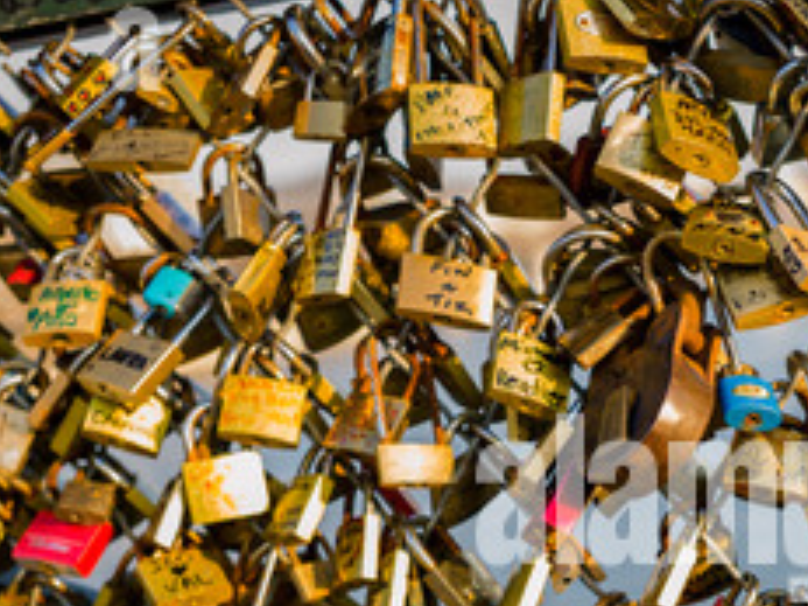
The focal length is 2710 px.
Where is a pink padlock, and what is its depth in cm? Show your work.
Location: (61, 544)
Endpoints: (15, 544), (106, 544)
Size in pixels = 106 - 15 = 91 px
Real size ≈ 4.3 cm
Depth = focal length * real size / size in pixels = 2710 * 4.3 / 91 = 128.1 cm
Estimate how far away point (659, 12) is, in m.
1.194
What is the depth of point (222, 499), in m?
1.234
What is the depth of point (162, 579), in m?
1.236
